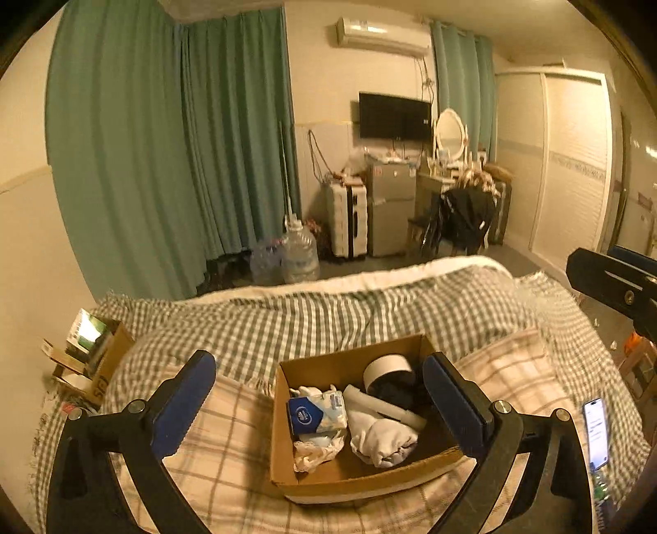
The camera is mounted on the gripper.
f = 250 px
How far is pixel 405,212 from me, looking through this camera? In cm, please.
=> 200.4 centimetres
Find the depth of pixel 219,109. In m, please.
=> 1.702 metres
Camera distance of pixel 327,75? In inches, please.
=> 65.6 inches
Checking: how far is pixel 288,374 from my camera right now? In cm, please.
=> 35.4 centimetres
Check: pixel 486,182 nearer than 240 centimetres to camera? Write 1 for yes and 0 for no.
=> 1
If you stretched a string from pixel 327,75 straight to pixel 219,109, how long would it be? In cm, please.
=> 98.9 centimetres
